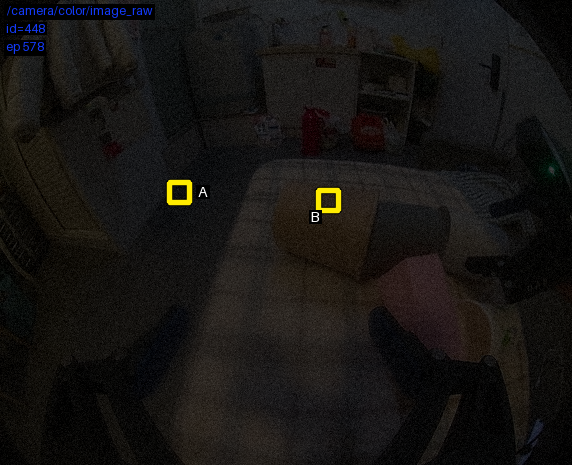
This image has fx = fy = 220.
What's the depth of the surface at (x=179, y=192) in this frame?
about 128.0 cm
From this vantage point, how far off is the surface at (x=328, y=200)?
about 18.1 cm
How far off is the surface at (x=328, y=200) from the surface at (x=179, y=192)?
about 132.2 cm
